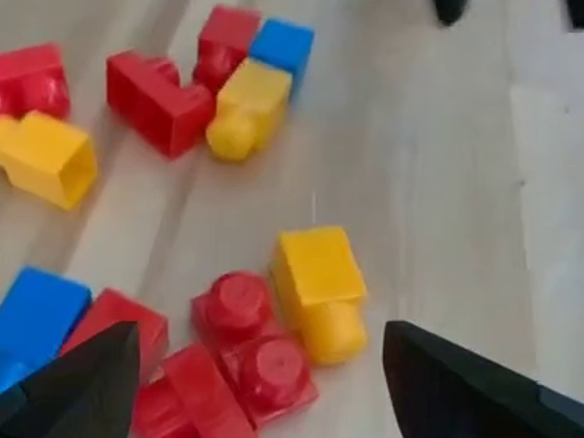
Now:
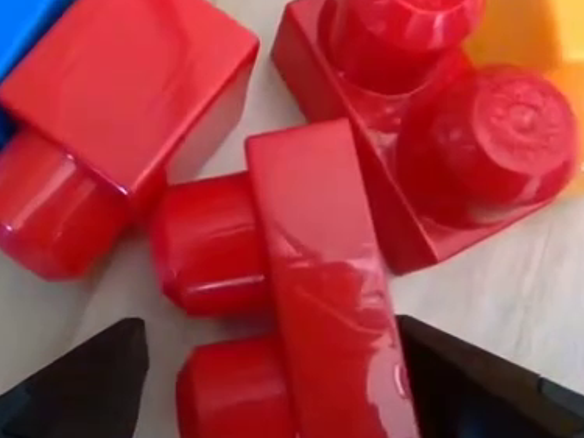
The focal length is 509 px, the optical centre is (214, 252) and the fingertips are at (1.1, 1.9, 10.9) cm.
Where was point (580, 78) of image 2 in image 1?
[313, 310]
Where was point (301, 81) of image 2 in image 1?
[201, 326]
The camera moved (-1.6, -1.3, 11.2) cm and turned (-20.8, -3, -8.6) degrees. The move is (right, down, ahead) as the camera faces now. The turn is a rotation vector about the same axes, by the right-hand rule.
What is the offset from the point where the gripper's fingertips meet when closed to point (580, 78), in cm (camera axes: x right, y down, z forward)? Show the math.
In image 1: (313, 310)
Lens distortion: small
With the camera's turn undone = (313, 310) rotated by (20.8, 3, 8.6) degrees = (348, 140)
Shift in x = 348 − 580 = -232 px
Pixels from centre = 348 − 214 = 134 px
Depth = (focal length × move right − pixels from centre × move ahead) ÷ shift = (509 × (-1.6) − 134 × 11.2) ÷ (-232) = (-814.4 − 1500.8) ÷ (-232) = -2315.2 ÷ (-232) = 10.0 cm
Right of the camera = (x − centre x) × depth ÷ focal length = (580 − 214) × 10.0 ÷ 509 = 7.2 cm
Down from the camera = (y − centre y) × depth ÷ focal length = (78 − 252) × 10.0 ÷ 509 = -3.4 cm
Offset = (right, down, depth) − fingertips = (7.2, -3.4, 10.0) − (1.1, 1.9, 10.9) = (6.1, -5.3, -0.9) cm
Between the fingers? no
